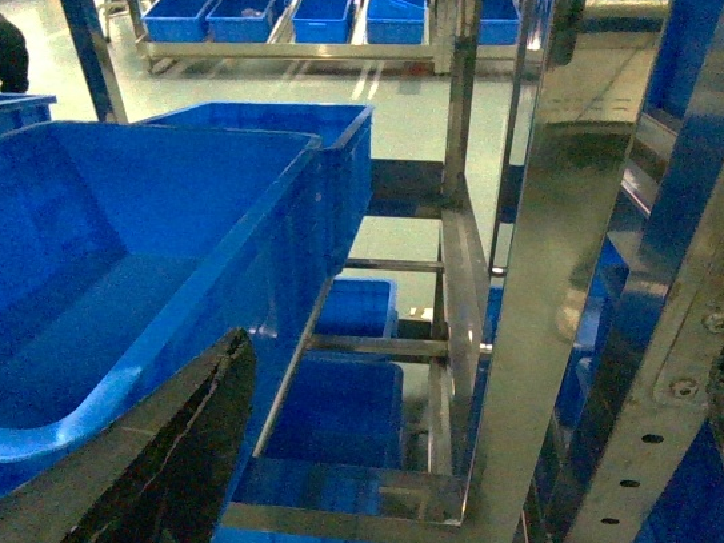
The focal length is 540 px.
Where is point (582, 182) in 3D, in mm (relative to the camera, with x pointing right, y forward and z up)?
(83, 202, 34)

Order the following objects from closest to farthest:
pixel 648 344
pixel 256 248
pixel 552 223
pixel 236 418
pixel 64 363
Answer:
pixel 236 418 < pixel 552 223 < pixel 648 344 < pixel 256 248 < pixel 64 363

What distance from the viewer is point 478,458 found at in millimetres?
336

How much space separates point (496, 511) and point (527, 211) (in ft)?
0.829

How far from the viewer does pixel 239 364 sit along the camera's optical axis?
9.0cm

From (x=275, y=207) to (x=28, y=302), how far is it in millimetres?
329

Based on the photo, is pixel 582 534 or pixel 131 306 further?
pixel 131 306

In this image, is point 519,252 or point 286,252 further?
point 286,252

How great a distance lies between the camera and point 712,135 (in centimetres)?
22.4

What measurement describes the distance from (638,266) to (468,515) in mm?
213

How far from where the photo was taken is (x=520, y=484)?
354 mm

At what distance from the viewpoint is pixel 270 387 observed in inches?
20.02

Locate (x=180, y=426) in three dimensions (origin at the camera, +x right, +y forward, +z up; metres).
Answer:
(-0.026, 0.077, -0.022)

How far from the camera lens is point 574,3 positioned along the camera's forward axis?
0.169 meters

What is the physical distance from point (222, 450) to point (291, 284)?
0.428 m

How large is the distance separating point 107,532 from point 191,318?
0.231m

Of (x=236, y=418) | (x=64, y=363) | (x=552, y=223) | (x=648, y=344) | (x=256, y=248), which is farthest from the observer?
(x=64, y=363)

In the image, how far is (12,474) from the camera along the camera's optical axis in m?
0.207

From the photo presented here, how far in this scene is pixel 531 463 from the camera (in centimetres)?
34.1

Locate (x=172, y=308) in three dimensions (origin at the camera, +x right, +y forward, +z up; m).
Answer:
(-0.101, 0.287, -0.020)

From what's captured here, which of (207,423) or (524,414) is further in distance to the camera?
(524,414)

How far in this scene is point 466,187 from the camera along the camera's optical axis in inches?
38.82

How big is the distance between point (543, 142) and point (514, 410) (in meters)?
0.169
